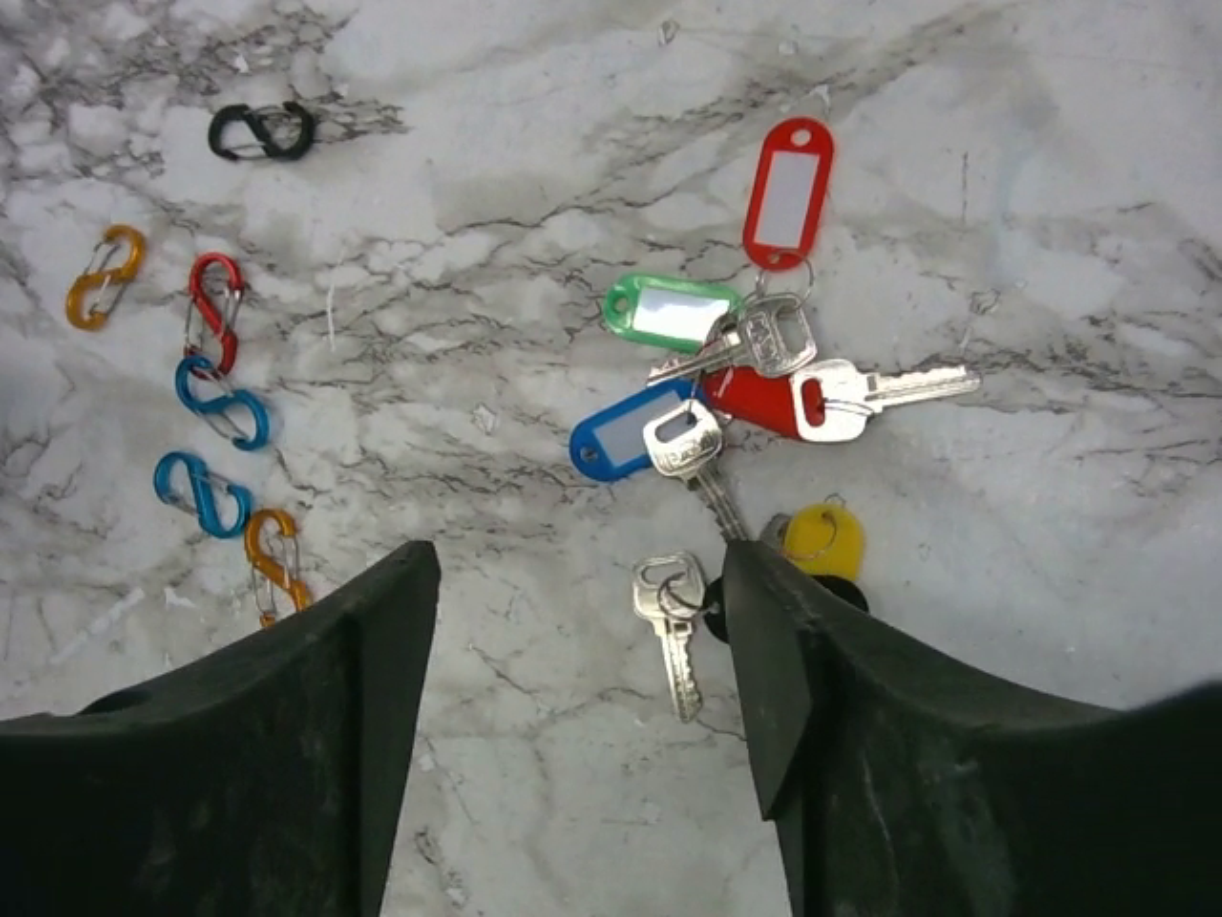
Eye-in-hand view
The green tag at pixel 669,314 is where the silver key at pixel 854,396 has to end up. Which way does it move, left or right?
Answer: Left
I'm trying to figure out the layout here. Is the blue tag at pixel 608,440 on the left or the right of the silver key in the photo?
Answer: Left
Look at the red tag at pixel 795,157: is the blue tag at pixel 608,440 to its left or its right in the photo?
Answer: Left
